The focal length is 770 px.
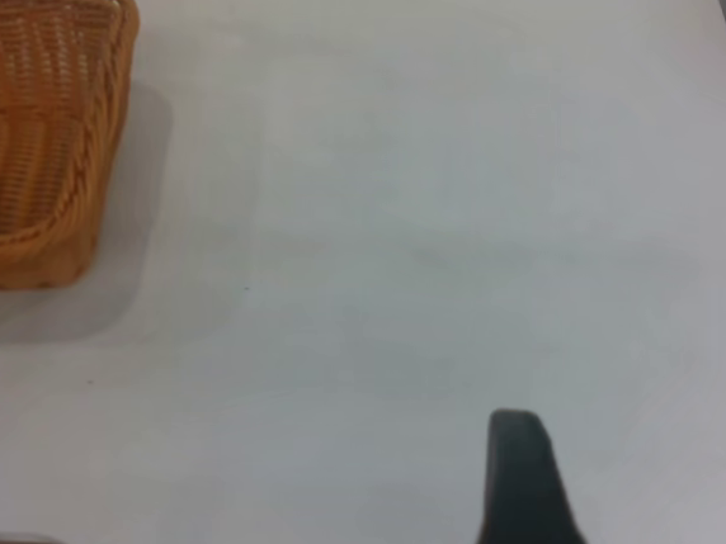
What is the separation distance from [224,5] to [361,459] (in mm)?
373

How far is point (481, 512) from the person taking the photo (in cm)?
41.3

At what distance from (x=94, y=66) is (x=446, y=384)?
1.002 ft

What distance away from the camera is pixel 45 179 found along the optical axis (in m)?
0.501

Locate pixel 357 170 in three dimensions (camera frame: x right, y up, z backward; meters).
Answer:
(-0.004, 0.069, -0.526)

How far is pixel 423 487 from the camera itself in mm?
418

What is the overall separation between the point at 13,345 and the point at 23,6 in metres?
0.213

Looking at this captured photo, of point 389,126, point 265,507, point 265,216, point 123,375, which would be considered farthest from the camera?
point 389,126

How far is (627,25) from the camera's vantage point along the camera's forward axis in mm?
610

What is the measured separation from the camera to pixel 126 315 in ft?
1.521

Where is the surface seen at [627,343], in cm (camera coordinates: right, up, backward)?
(16.0, -4.3, -46.8)

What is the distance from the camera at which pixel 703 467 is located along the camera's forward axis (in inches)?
16.97

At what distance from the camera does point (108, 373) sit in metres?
0.444

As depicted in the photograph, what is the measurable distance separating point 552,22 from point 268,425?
38.9 cm

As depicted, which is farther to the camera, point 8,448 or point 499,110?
point 499,110

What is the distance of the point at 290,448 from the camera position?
1.399 ft

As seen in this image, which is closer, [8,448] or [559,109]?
[8,448]

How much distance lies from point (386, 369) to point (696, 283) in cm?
20.8

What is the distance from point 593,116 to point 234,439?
13.44 inches

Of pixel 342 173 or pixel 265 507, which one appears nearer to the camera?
pixel 265 507

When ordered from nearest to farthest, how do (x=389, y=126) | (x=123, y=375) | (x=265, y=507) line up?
(x=265, y=507), (x=123, y=375), (x=389, y=126)

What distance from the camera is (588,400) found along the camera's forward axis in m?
0.448

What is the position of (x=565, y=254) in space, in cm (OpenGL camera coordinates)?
(13.1, 1.2, -49.9)
